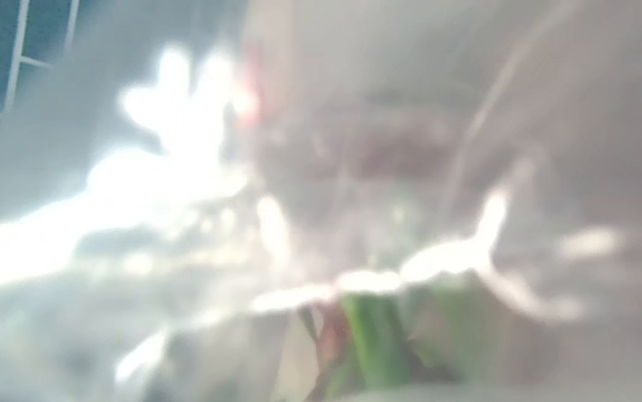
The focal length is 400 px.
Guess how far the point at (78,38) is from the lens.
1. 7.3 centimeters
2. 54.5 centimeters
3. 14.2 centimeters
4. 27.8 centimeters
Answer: 2.
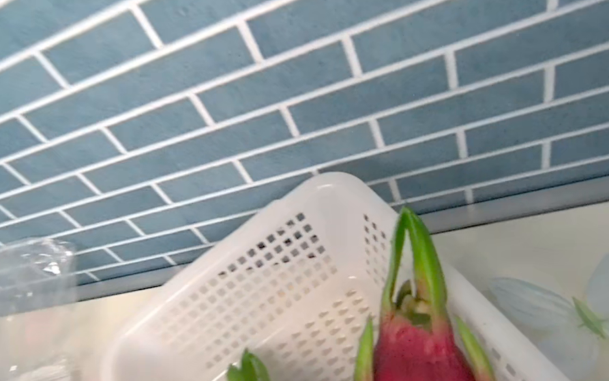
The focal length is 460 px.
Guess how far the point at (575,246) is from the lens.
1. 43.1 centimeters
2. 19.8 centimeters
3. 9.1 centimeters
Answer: 1.
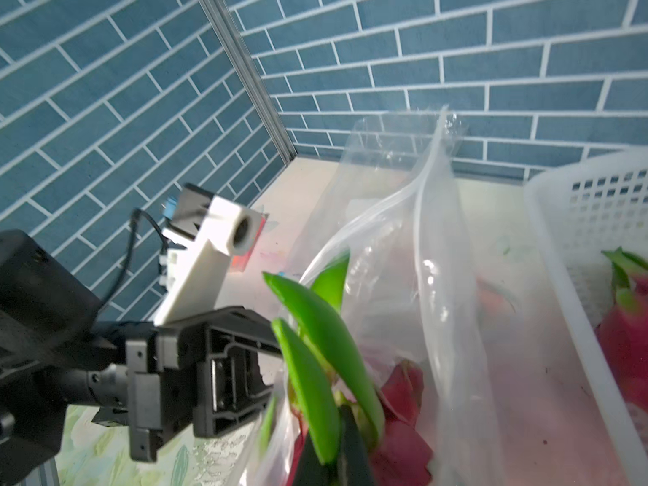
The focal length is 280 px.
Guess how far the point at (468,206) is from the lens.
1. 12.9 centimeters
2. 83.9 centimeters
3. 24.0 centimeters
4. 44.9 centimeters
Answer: 4.
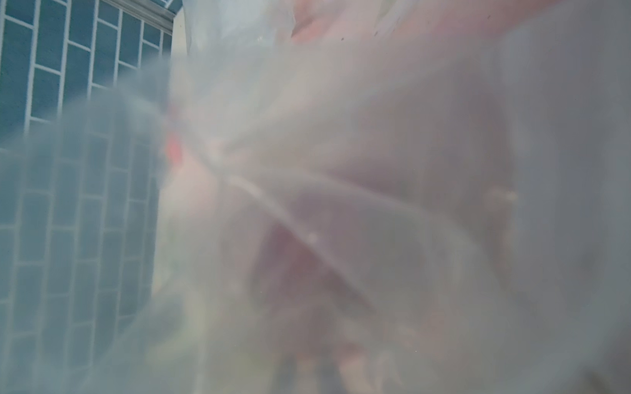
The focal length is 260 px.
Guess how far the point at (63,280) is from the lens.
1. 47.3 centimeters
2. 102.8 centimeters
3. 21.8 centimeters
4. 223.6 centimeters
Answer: 1.
